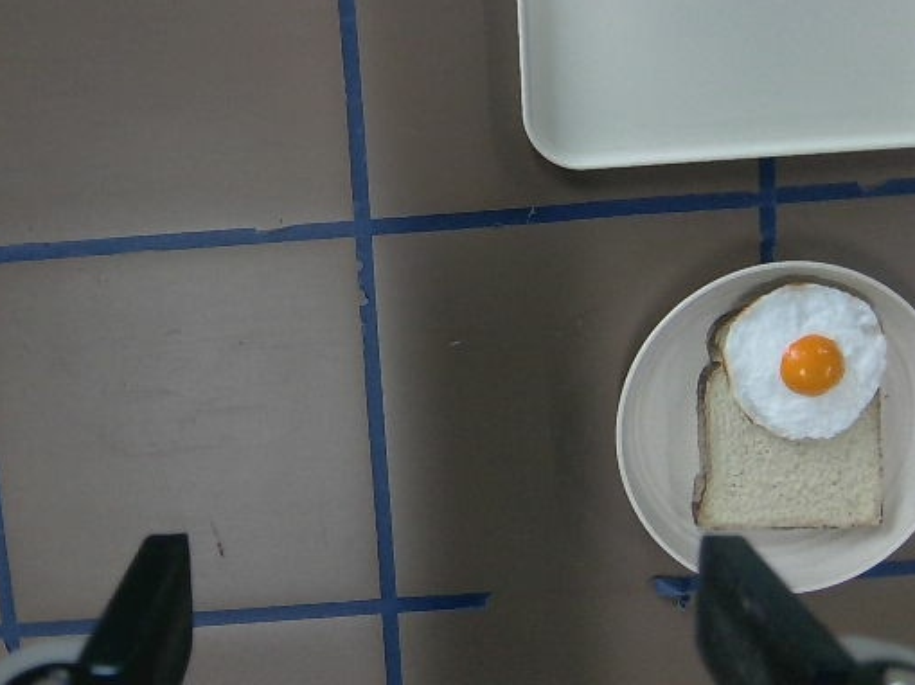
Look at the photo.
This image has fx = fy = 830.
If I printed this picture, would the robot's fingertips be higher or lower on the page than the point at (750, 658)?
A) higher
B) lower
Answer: A) higher
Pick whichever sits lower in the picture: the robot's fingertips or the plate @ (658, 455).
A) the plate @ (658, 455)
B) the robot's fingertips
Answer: B) the robot's fingertips
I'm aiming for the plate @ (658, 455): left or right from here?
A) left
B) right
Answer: B) right
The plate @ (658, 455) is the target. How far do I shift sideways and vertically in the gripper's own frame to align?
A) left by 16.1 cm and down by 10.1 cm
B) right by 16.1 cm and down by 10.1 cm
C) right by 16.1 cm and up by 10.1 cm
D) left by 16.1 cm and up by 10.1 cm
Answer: B) right by 16.1 cm and down by 10.1 cm
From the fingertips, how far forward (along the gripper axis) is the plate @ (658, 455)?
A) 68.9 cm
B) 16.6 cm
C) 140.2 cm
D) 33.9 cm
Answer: D) 33.9 cm
